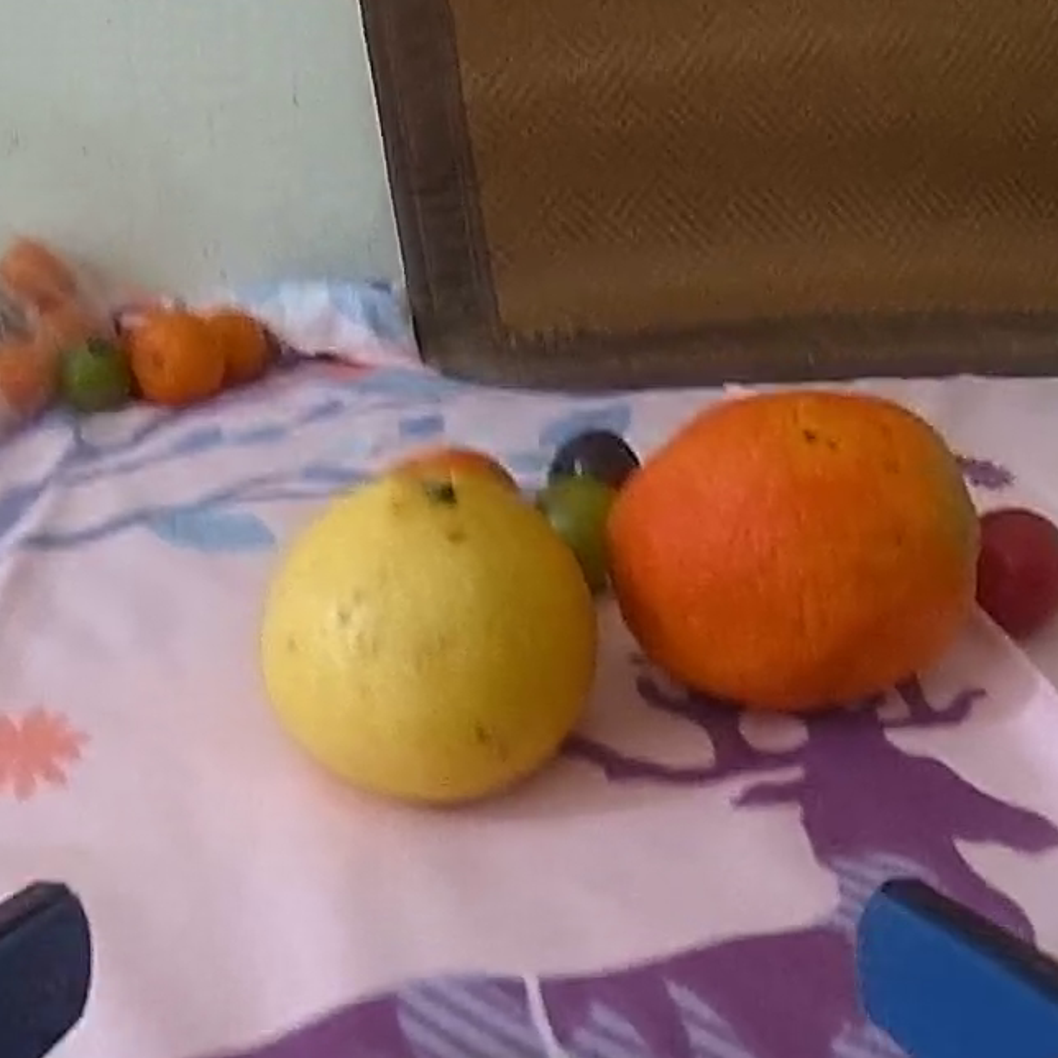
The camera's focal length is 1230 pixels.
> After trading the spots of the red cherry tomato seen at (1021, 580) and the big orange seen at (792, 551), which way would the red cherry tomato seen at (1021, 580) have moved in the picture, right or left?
left
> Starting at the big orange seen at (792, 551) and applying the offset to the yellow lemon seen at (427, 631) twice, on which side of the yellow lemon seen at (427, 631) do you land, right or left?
left
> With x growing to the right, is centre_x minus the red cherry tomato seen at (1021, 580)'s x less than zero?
yes
